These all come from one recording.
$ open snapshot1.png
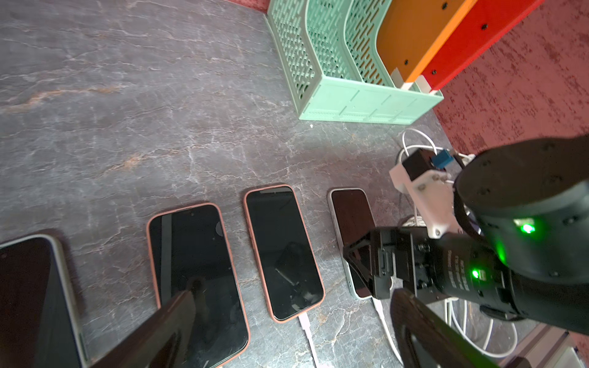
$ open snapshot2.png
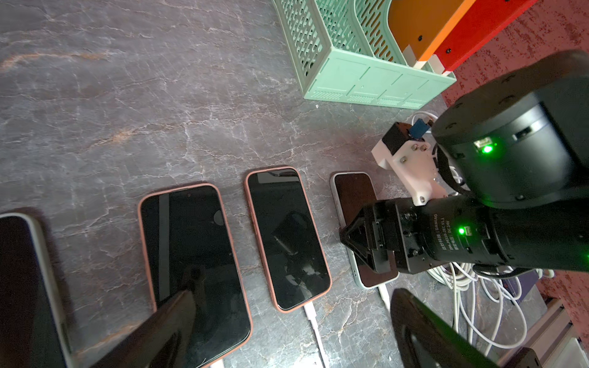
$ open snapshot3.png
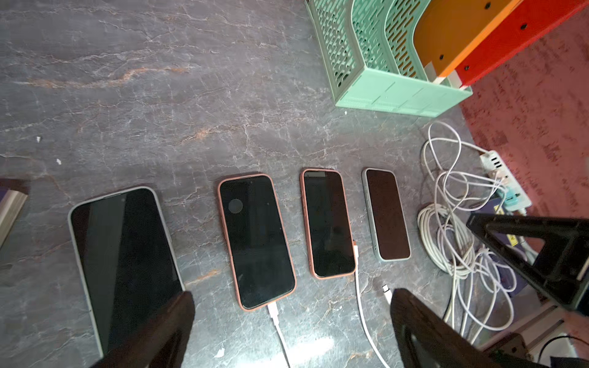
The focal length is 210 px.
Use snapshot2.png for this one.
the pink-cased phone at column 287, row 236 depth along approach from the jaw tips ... 12.9 cm
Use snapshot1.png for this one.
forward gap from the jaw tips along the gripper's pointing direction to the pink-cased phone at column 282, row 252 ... 13.5 cm
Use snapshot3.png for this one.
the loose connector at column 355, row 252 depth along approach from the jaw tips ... 17.4 cm
